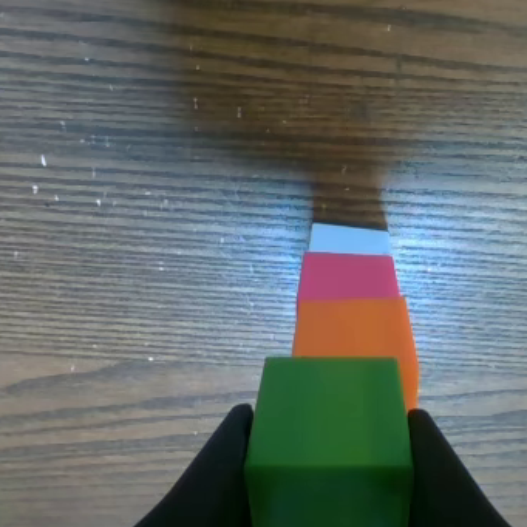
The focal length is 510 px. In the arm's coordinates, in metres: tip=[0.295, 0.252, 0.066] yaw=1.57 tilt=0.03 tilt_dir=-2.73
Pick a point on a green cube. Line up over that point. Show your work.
Green cube: at (329, 467)
Spot straight below the gripper: (337, 435)
Offset right in the image ≈ -0.001 m
Offset up in the image ≈ 0.013 m, after correcting for the viewing angle (in raw pixels, the point is below the landing spot)
Image right, in the arm's axes = (cos(yaw), sin(yaw)) = (cos(1.57), sin(1.57)) = (0.001, 1.000)
Image up, in the arm's axes = (-sin(yaw), cos(yaw)) = (-1.000, 0.001)
Move = offset right × image right + offset up × image up = -0.001 × (0.001, 1.000) + 0.013 × (-1.000, 0.001) = (-0.013, -0.001) m
Target = tip + move = (0.295, 0.252) + (-0.013, -0.001) = (0.282, 0.251) m
Length of the move = √((-0.013)² + (-0.001)²) = 0.013 m
Lined up before moving (within 0.02 m)? 0.013 < 0.02, so yes
